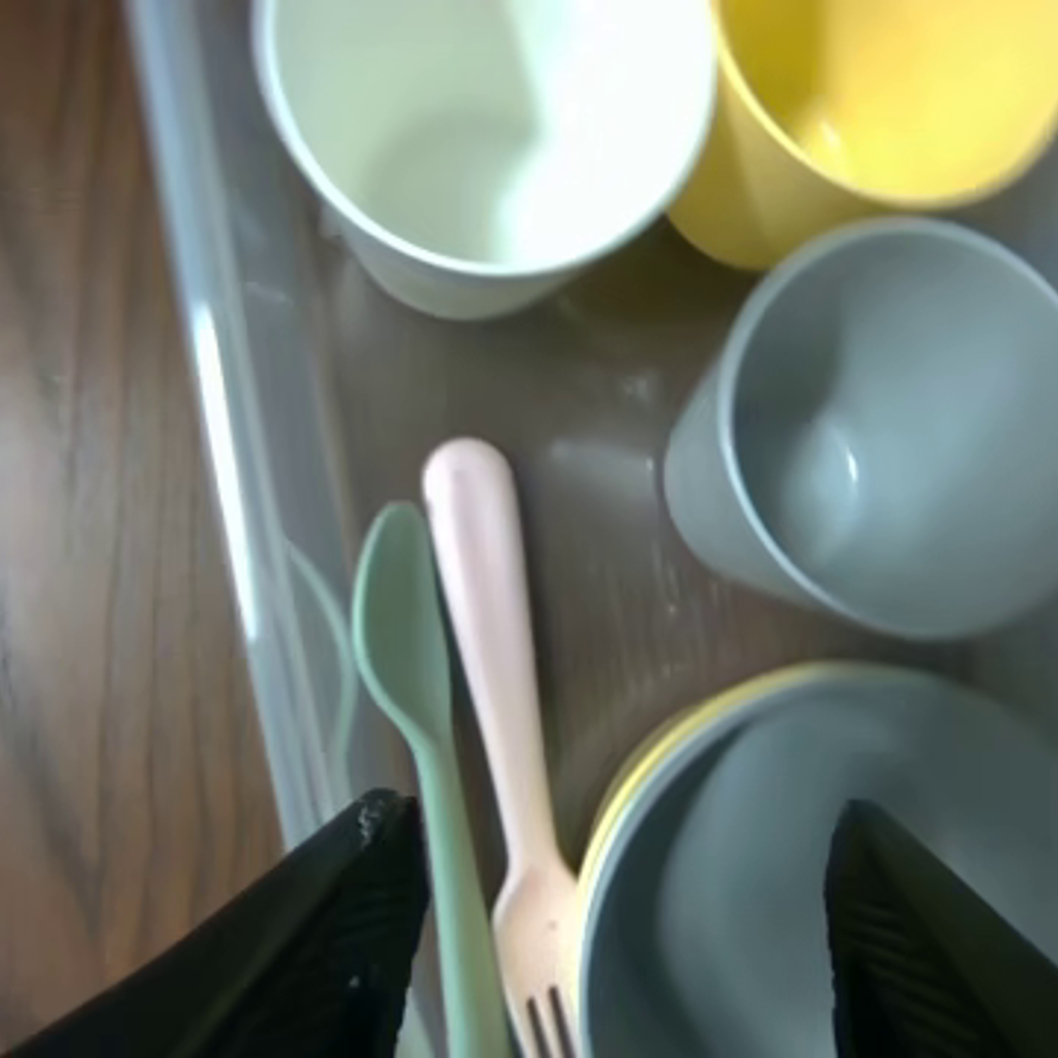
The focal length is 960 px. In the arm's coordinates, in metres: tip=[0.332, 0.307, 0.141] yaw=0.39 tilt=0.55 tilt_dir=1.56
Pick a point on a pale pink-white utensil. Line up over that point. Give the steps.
Pale pink-white utensil: at (468, 489)
Going straight down, the gripper lands at: (480, 712)
Error right in the image ≈ -0.004 m
Error up in the image ≈ 0.055 m
Image right, in the arm's axes = (cos(yaw), sin(yaw)) = (cos(0.39), sin(0.39)) = (0.925, 0.380)
Image up, in the arm's axes = (-sin(yaw), cos(yaw)) = (-0.380, 0.925)
Move = error right × image right + error up × image up = -0.004 × (0.925, 0.380) + 0.055 × (-0.380, 0.925) = (-0.025, 0.049) m
Target = tip + move = (0.332, 0.307) + (-0.025, 0.049) = (0.307, 0.356) m
Distance to move = √((-0.025)² + 0.049²) = 0.055 m
Lined up to begin with (within 0.02 m)? 0.055 ≥ 0.02, so no
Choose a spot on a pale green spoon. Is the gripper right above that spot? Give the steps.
Pale green spoon: at (398, 627)
Going straight down, the gripper lands at: (480, 712)
Error right in the image ≈ -0.020 m
Error up in the image ≈ 0.020 m
Image right, in the arm's axes = (cos(yaw), sin(yaw)) = (cos(0.39), sin(0.39)) = (0.925, 0.380)
Image up, in the arm's axes = (-sin(yaw), cos(yaw)) = (-0.380, 0.925)
Move = error right × image right + error up × image up = -0.020 × (0.925, 0.380) + 0.020 × (-0.380, 0.925) = (-0.026, 0.011) m
Target = tip + move = (0.332, 0.307) + (-0.026, 0.011) = (0.306, 0.318) m
Distance to move = √((-0.026)² + 0.011²) = 0.028 m
Lined up (within 0.02 m)? 0.028 ≥ 0.02, so no
